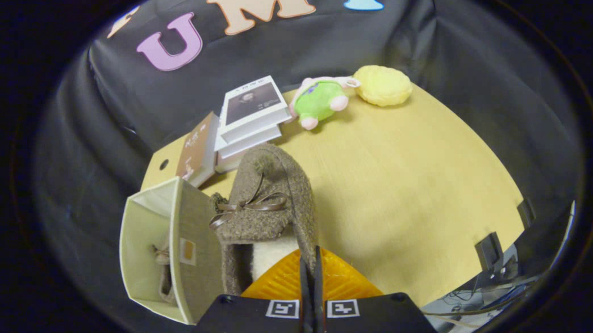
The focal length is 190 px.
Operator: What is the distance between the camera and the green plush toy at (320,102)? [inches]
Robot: roughly 16.5 inches
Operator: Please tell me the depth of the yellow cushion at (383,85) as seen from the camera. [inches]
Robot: roughly 16.5 inches
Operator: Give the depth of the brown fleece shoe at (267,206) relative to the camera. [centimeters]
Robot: roughly 14.5 centimeters
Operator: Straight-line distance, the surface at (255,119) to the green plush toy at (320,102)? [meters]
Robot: roughly 0.157 meters
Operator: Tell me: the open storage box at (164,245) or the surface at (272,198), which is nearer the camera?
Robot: the surface at (272,198)
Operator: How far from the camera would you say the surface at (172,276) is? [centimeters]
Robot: roughly 14.7 centimeters
